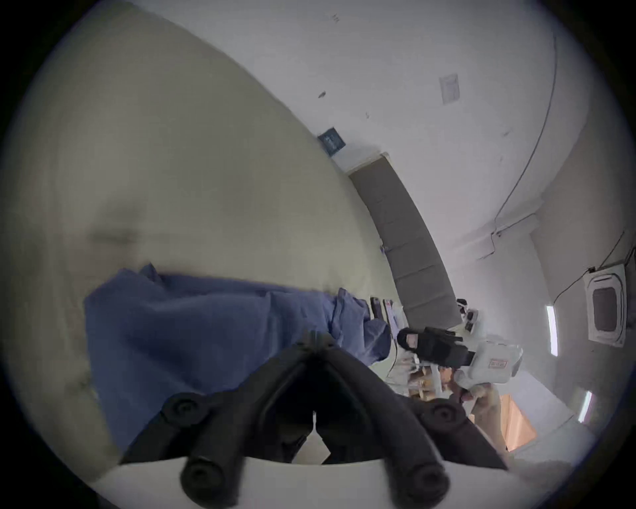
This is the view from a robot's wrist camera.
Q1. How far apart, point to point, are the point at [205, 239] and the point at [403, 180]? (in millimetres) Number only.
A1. 1758

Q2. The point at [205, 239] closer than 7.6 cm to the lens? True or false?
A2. false

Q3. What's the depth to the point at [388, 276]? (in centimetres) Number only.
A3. 82.7

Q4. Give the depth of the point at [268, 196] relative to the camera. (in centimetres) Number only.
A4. 28.1

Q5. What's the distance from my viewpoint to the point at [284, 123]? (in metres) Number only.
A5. 0.542

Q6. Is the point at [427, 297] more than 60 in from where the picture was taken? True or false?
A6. false

